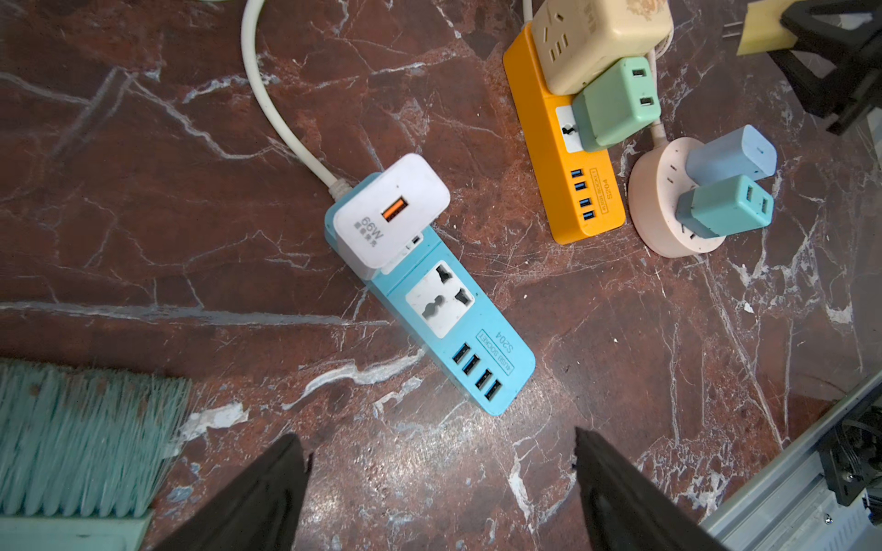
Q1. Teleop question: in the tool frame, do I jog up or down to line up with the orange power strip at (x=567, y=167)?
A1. up

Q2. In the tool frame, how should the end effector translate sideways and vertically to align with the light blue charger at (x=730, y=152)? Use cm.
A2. right: 23.4 cm, up: 5.9 cm

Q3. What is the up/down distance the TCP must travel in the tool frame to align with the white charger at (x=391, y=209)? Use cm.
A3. up: 5.1 cm

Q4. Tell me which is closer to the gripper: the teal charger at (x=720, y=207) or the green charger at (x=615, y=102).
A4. the green charger

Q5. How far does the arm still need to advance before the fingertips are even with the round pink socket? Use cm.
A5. 20.2 cm

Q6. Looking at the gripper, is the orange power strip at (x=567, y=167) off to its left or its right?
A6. right

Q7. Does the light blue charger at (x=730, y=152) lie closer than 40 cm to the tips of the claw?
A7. yes

